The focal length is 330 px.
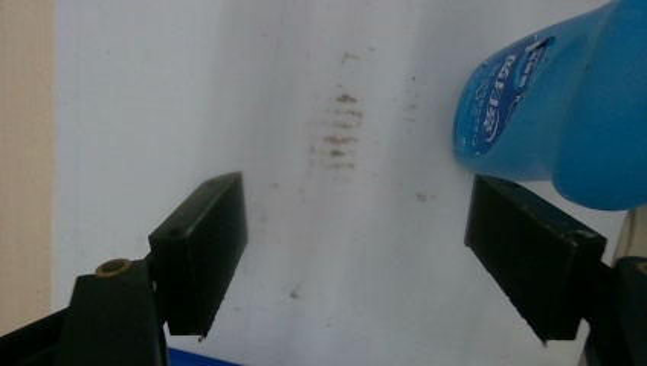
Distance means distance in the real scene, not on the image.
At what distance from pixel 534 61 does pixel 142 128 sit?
0.962 ft

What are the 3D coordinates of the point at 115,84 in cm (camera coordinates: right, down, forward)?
(-18.2, -8.6, 28.8)

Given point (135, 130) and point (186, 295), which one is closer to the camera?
point (186, 295)

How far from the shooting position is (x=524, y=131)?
15.1 cm

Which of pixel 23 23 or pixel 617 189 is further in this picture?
pixel 23 23

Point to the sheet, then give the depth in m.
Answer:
(153, 115), 0.288 m

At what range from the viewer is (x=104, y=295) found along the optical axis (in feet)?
0.199

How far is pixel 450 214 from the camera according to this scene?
0.900ft

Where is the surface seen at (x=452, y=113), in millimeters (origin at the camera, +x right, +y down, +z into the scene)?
(104, -55, 262)

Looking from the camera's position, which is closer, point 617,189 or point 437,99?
point 617,189

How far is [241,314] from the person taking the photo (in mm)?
309

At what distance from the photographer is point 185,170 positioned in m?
0.293

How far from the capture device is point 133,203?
304 mm

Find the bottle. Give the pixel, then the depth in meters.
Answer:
(557, 107), 0.130 meters

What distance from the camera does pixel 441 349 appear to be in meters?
0.293

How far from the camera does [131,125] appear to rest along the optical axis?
0.958 ft

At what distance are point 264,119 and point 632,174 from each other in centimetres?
23.3

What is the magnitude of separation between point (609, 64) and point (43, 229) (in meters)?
0.456

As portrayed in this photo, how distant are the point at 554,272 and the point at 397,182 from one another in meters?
0.206
